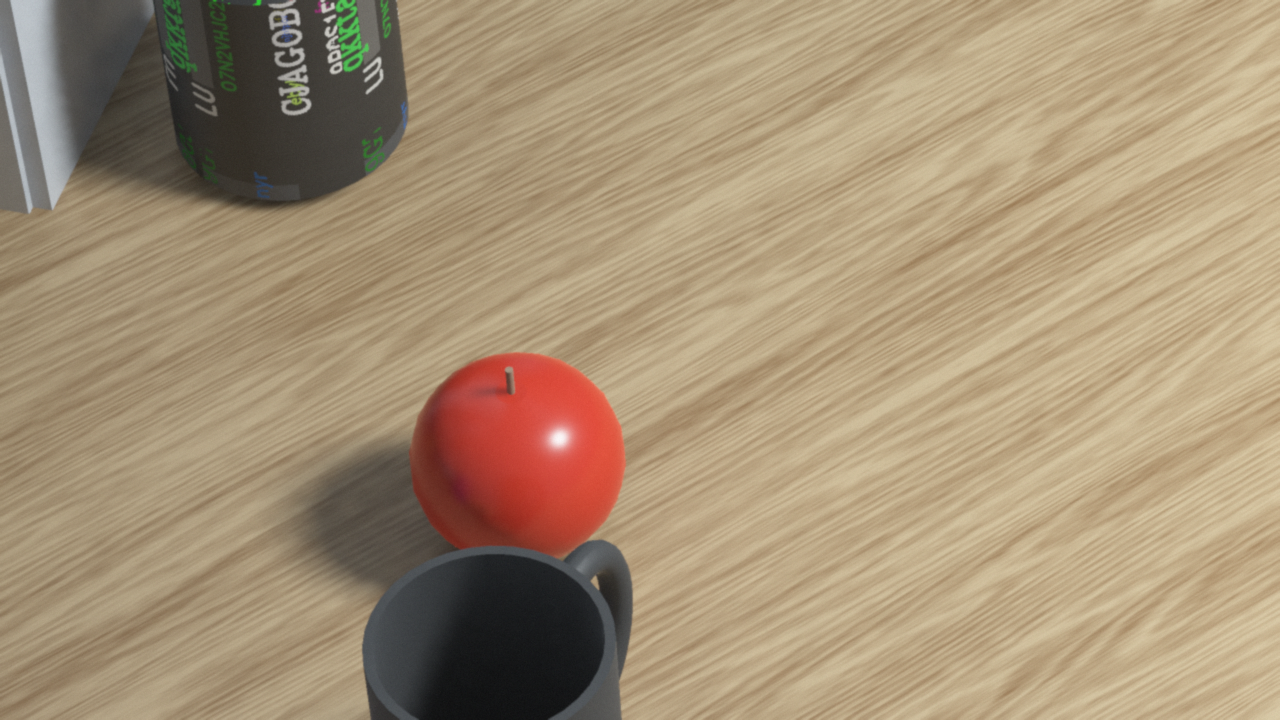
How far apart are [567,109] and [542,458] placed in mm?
218

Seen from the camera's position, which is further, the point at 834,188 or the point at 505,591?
the point at 834,188

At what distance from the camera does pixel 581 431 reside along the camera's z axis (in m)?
1.350

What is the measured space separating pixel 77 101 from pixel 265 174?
0.076 m

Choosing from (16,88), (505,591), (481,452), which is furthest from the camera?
(16,88)

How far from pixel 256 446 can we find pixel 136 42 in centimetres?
20.0

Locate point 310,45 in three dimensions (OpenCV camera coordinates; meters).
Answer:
(-0.109, -0.104, 1.443)

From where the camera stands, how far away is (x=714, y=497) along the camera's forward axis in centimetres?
140.2

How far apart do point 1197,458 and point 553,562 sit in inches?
10.26

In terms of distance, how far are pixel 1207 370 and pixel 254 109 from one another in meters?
0.327

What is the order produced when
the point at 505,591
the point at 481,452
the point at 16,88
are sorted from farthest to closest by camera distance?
1. the point at 16,88
2. the point at 481,452
3. the point at 505,591

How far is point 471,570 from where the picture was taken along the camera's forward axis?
49.24 inches

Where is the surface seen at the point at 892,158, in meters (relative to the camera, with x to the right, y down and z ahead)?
(0.087, -0.069, 1.502)

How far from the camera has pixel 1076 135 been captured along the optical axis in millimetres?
1506

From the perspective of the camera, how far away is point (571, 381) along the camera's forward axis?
4.464ft

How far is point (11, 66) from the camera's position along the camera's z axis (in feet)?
4.771

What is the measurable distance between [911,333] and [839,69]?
12.9cm

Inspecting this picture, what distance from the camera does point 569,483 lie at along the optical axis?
1.346 meters

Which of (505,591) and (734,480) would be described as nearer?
(505,591)

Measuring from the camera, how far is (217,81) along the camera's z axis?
1457 mm

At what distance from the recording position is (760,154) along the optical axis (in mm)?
1506

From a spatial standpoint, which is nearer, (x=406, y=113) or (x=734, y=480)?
(x=734, y=480)

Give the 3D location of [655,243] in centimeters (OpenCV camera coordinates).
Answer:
(0.5, -3.9, 148.0)
